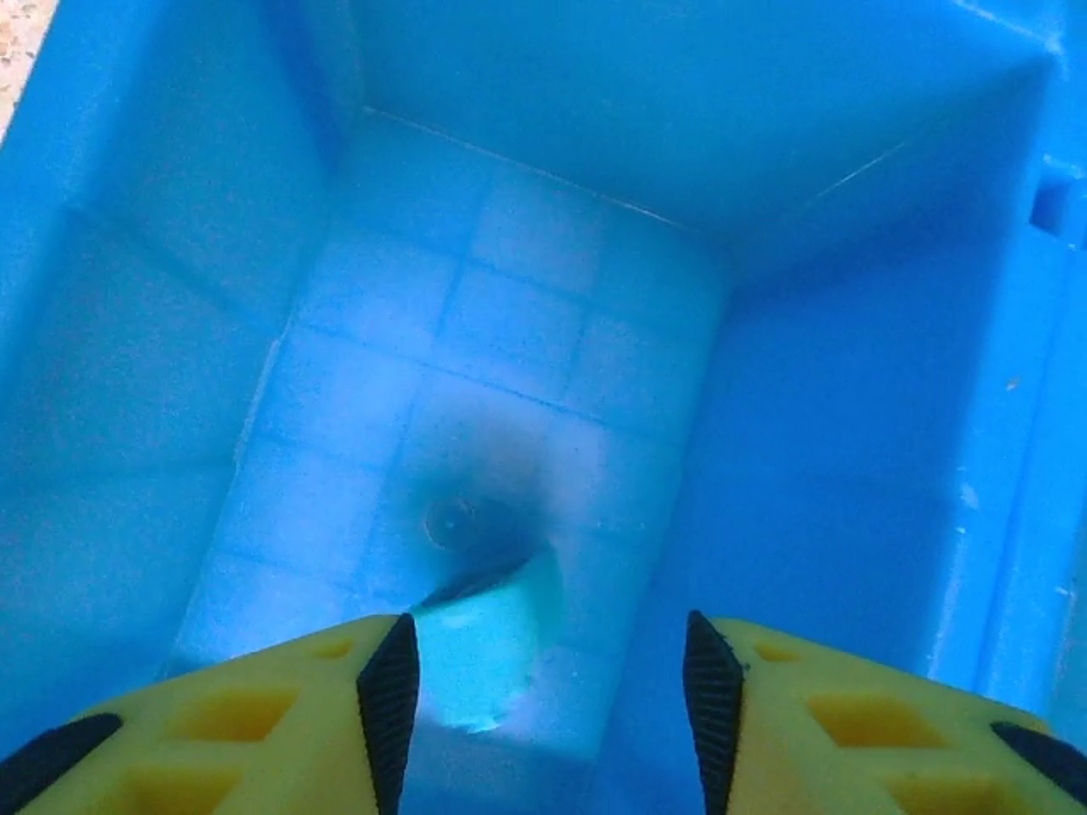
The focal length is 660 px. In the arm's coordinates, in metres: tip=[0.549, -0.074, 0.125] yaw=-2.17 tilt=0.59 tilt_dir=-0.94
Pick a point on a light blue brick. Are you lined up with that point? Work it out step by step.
Light blue brick: pixel (484, 654)
Going straight down, the gripper lands at: (477, 550)
Offset right in the image ≈ -0.001 m
Offset up in the image ≈ -0.021 m
Image right, in the arm's axes = (cos(yaw), sin(yaw)) = (cos(-2.17), sin(-2.17)) = (-0.564, -0.826)
Image up, in the arm's axes = (-sin(yaw), cos(yaw)) = (0.826, -0.564)
Move = offset right · image right + offset up · image up = -0.001 · (-0.564, -0.826) + (-0.021) · (0.826, -0.564) = (-0.017, 0.013) m
Goal = tip + move = (0.549, -0.074) + (-0.017, 0.013) = (0.532, -0.061) m
Distance to move = √((-0.017)² + 0.013²) = 0.021 m
Lined up (within 0.02 m)? 0.021 ≥ 0.02, so no
